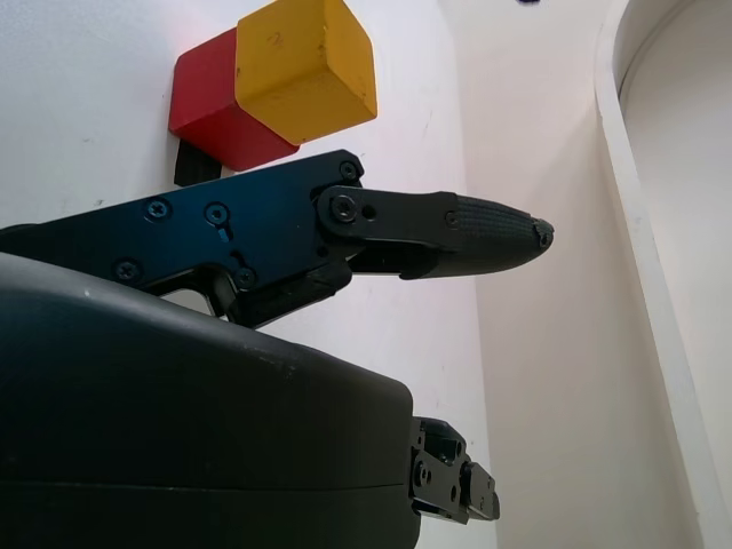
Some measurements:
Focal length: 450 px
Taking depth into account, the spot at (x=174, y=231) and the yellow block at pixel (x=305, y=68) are 127 millimeters apart.
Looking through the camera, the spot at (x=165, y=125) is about 216 millimeters away.
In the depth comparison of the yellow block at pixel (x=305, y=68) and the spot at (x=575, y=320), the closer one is the yellow block at pixel (x=305, y=68).
